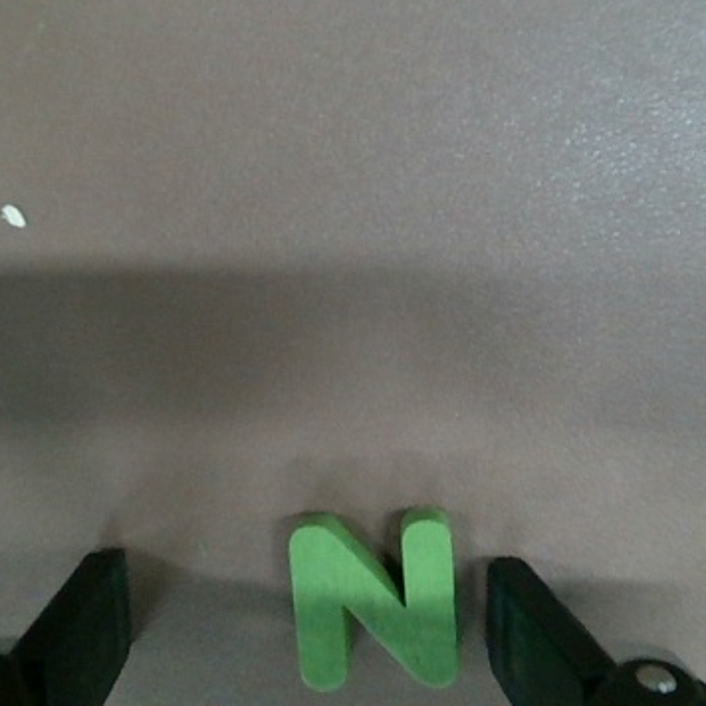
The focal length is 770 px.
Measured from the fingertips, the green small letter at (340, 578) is 0.026 m away.
